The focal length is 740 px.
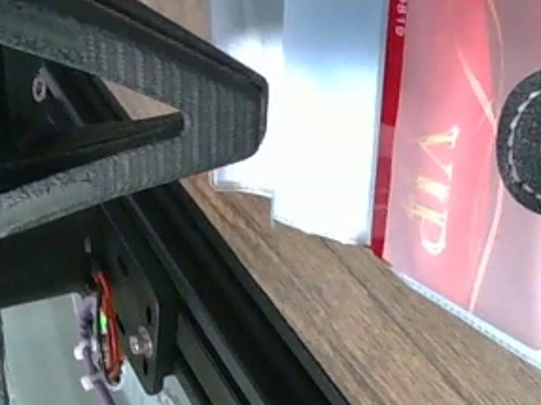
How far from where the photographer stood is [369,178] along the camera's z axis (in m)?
0.173

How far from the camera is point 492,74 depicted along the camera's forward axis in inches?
5.34

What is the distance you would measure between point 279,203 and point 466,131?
74 mm

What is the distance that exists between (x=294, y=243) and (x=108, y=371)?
19.2cm

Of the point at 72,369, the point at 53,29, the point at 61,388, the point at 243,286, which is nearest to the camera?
the point at 53,29

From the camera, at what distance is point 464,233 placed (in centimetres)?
14.8

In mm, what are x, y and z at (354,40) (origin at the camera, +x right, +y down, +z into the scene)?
(20, -38, 174)

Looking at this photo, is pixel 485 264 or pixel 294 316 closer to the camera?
pixel 485 264

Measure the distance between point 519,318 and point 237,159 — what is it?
0.213 ft

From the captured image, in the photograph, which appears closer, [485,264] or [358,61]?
[485,264]

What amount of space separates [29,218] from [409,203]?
80 mm

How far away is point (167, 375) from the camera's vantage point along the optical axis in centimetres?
36.3

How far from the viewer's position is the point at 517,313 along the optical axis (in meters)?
0.140

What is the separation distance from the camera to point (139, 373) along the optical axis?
0.382 m

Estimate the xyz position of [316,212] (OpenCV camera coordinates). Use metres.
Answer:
(0.012, 0.003, 0.194)

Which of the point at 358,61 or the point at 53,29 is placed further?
the point at 358,61

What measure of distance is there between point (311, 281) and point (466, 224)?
94mm

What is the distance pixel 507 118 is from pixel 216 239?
203mm

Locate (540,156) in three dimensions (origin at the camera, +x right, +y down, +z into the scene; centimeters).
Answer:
(3.8, -0.7, 10.2)

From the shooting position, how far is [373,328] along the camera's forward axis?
0.209m

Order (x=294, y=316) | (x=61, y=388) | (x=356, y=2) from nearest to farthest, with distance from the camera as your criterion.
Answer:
(x=356, y=2) → (x=294, y=316) → (x=61, y=388)

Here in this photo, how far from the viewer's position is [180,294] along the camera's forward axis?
0.334 metres

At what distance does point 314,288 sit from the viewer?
0.768 ft
